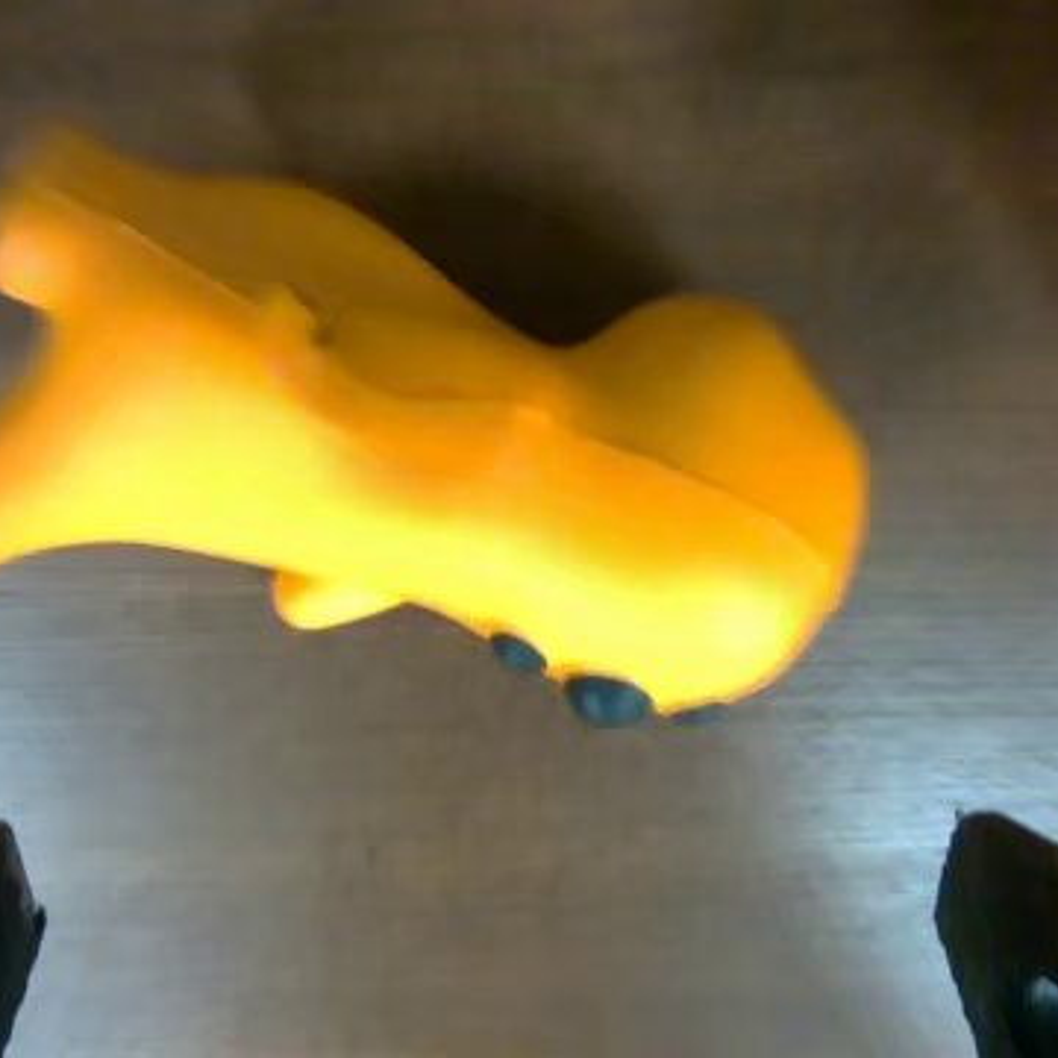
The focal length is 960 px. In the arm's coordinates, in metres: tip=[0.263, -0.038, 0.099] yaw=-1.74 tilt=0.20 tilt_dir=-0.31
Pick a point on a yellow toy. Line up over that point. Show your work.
Yellow toy: at (280, 412)
Spot straight below the gripper: (483, 658)
Error right in the image ≈ -0.027 m
Error up in the image ≈ 0.040 m
Image right, in the arm's axes = (cos(yaw), sin(yaw)) = (cos(-1.74), sin(-1.74)) = (-0.168, -0.986)
Image up, in the arm's axes = (-sin(yaw), cos(yaw)) = (0.986, -0.168)
Move = error right × image right + error up × image up = -0.027 × (-0.168, -0.986) + 0.040 × (0.986, -0.168) = (0.044, 0.020) m
New position = tip + move = (0.263, -0.038) + (0.044, 0.020) = (0.307, -0.018) m
Distance to move = √(0.044² + 0.020²) = 0.048 m
Lined up before moving (within 0.02 m)? 0.048 ≥ 0.02, so no
